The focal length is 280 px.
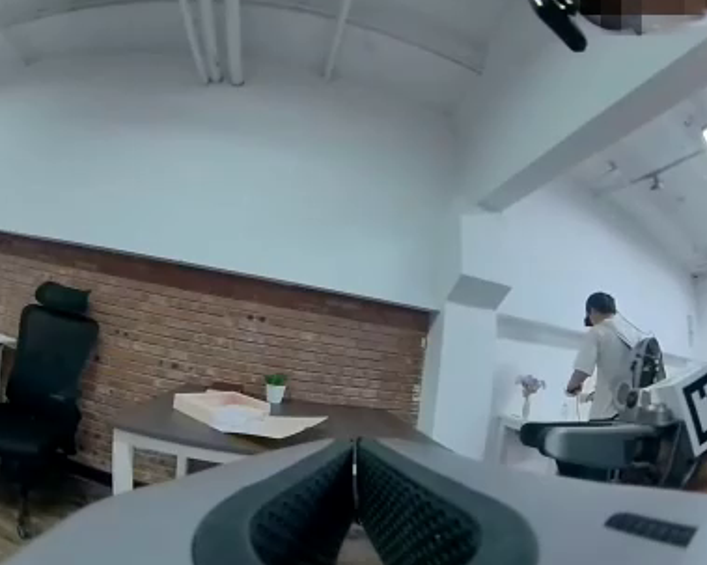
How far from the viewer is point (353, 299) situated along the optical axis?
179.4 cm

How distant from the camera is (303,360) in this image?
162.7 centimetres

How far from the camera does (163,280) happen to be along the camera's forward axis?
59.88 inches

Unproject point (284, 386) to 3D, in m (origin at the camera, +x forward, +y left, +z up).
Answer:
(1.448, 0.381, -0.570)

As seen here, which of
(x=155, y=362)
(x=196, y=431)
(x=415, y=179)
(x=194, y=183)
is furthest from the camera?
(x=415, y=179)

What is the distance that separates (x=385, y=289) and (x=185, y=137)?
165.6 centimetres

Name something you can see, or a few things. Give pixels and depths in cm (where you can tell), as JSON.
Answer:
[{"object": "brick wall", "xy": [193, 332], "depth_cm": 150.4}, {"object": "office chair", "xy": [32, 388]}]

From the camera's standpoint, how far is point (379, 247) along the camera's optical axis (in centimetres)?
177.0

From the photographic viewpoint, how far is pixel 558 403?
1970mm

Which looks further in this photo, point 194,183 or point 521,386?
point 521,386

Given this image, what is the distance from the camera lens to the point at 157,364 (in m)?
1.405

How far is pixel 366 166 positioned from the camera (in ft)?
6.192

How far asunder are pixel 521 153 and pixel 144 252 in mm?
2221

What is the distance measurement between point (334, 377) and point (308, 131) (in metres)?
1.658

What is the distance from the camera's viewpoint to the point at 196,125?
164.7 centimetres

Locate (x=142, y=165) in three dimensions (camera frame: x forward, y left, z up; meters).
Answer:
(1.501, 1.338, 0.775)

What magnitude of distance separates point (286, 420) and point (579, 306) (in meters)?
2.608

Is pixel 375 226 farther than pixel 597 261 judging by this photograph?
No
